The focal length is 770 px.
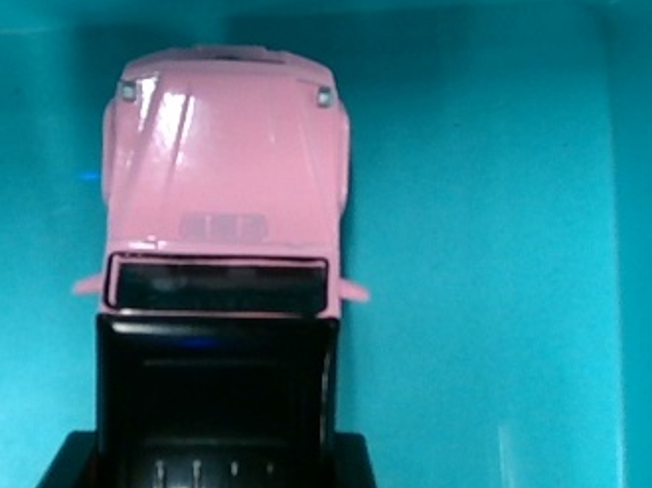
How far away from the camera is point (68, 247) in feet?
0.608

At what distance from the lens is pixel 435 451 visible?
0.218 m

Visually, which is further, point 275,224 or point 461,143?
point 461,143

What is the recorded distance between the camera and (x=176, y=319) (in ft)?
0.469

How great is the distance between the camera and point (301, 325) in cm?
14.6

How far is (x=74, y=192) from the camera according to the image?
0.184 meters

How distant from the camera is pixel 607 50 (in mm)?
216

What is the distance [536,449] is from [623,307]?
0.156 feet

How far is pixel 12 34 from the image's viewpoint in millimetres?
175

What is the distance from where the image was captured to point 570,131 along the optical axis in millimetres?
217

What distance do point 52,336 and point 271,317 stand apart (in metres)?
0.072

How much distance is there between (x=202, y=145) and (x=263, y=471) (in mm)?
64

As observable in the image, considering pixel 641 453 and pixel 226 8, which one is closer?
pixel 226 8

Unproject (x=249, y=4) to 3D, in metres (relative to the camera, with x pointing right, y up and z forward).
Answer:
(-0.019, 0.058, 0.182)

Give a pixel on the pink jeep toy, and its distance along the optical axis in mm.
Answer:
(224, 194), 152 mm

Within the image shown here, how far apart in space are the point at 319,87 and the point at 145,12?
51 mm

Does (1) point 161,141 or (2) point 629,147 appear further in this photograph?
(2) point 629,147

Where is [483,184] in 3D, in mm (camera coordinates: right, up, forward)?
(43, 16, 212)
